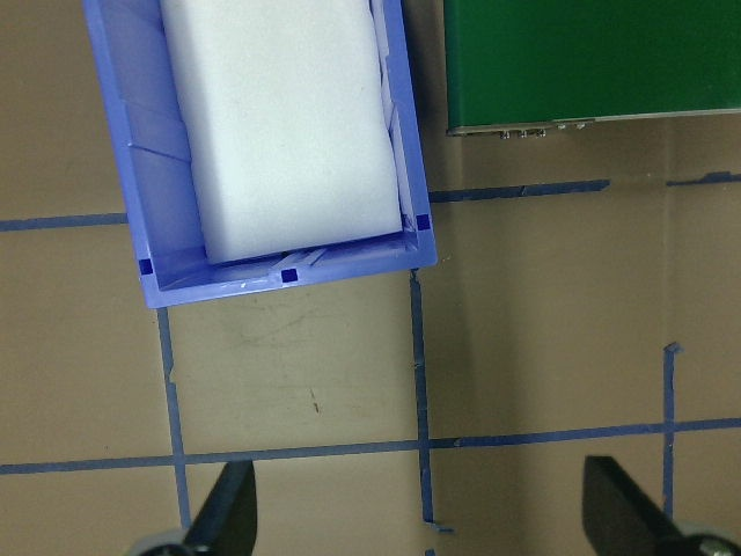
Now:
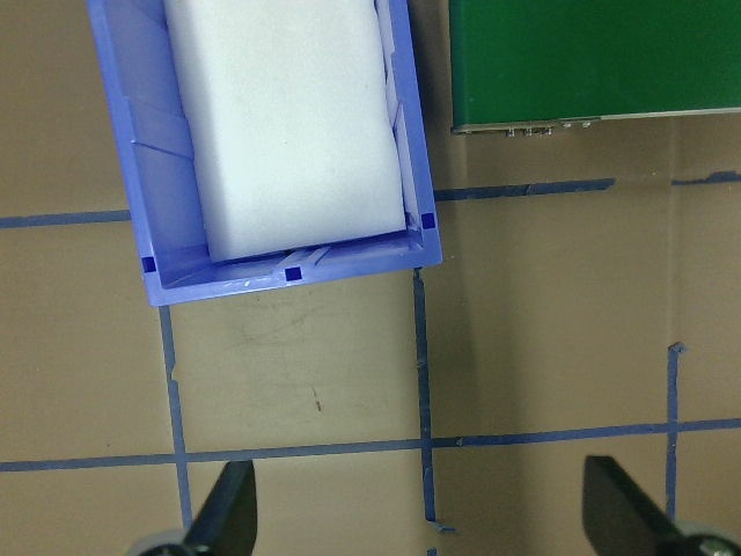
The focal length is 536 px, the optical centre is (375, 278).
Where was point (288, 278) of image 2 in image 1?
[285, 280]
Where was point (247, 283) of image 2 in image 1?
[243, 284]
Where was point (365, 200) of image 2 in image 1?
[361, 202]
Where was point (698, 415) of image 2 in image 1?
[695, 415]
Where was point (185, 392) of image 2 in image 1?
[183, 394]
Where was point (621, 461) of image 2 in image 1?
[620, 461]
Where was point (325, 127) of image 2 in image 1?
[322, 130]
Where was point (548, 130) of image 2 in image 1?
[542, 131]
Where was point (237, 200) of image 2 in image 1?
[235, 203]
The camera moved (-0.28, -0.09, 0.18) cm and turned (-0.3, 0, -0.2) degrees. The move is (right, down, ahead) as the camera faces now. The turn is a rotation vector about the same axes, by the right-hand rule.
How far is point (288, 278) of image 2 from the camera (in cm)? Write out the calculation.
Same point in image 1: (285, 280)
Lens distortion: small
Without the rotation = (285, 280) rotated by (0.3, 0, 0.2) degrees = (285, 277)
Shift in x = 285 - 288 = -3 px, too small to triangulate
Depth by eye ~ 35.4 cm
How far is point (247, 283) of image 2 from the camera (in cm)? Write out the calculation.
Same point in image 1: (243, 284)
Lens distortion: small
Without the rotation = (243, 284) rotated by (0.3, 0, 0.2) degrees = (243, 281)
Shift in x = 243 - 247 = -4 px, too small to triangulate
Depth by eye ~ 35.5 cm
